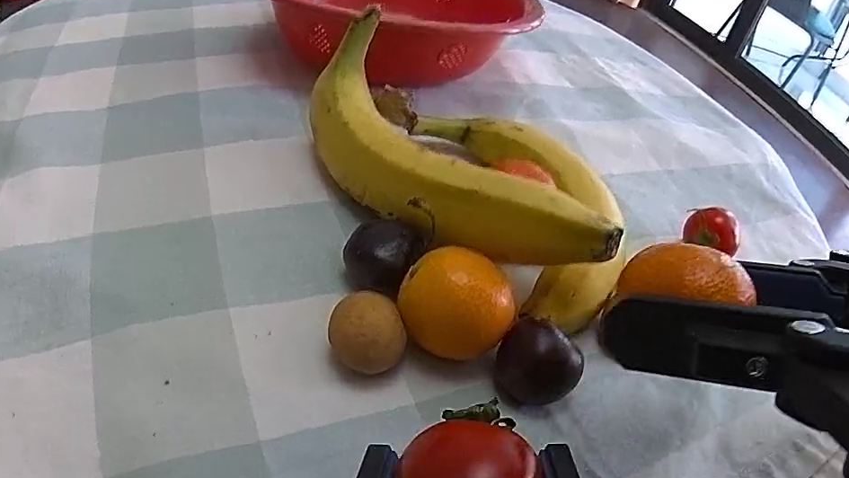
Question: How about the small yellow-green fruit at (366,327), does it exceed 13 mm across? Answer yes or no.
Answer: yes

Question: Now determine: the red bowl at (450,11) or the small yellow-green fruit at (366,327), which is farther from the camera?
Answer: Looks like the red bowl.

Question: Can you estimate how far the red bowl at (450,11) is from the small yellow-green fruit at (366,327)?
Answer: About 320 mm.

